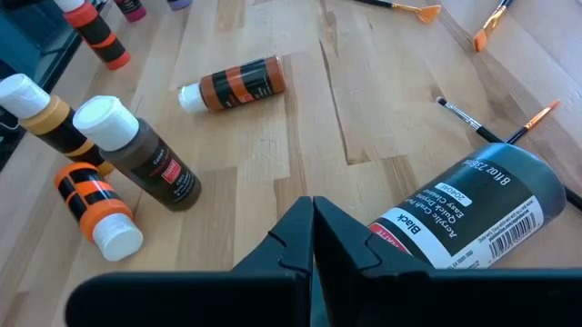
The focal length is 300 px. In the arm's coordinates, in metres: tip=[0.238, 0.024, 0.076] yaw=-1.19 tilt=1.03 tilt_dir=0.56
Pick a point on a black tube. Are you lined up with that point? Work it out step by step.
Black tube: pixel (473, 213)
Where the gripper would land if lowered straight down: (348, 276)
Offset right in the image ≈ 0.064 m
Offset up in the image ≈ 0.010 m
Image right, in the arm's axes = (cos(yaw), sin(yaw)) = (cos(-1.19), sin(-1.19)) = (0.372, -0.928)
Image up, in the arm's axes = (-sin(yaw), cos(yaw)) = (0.928, 0.372)
Move = offset right * image right + offset up * image up = 0.064 * (0.372, -0.928) + 0.010 * (0.928, 0.372) = (0.033, -0.056) m
Goal = tip + move = (0.238, 0.024) + (0.033, -0.056) = (0.271, -0.032) m
Length of the move = sqrt(0.033^2 + (-0.056)^2) = 0.065 m
Lined up (within 0.02 m)? 0.065 >= 0.02, so no
